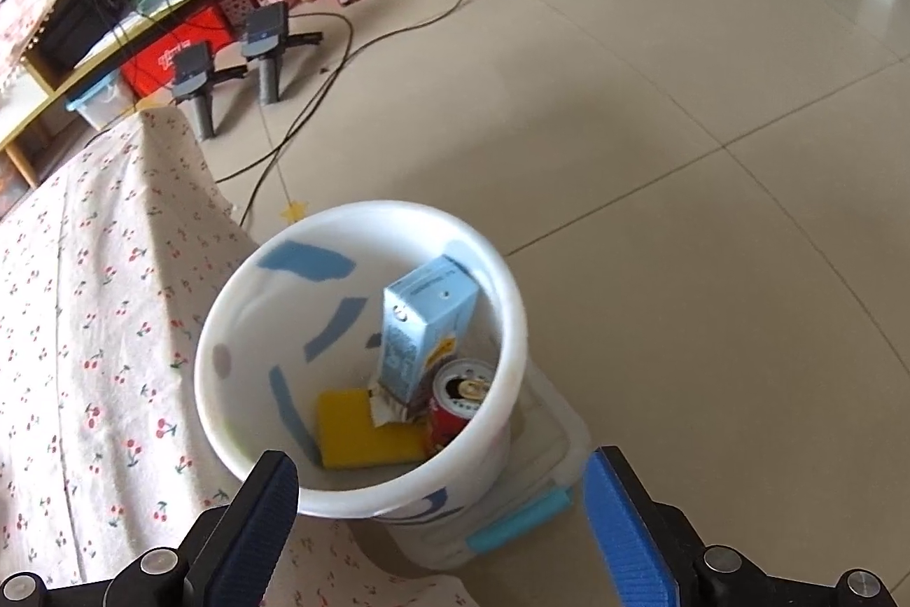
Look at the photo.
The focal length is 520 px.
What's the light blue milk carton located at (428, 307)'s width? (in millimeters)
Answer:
48 mm
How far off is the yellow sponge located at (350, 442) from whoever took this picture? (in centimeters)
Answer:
40.0 cm
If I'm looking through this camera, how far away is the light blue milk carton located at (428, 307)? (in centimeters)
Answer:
30.3 cm
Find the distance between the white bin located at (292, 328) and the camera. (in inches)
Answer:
14.2 in
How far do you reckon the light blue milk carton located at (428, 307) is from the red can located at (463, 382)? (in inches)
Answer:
2.6 in
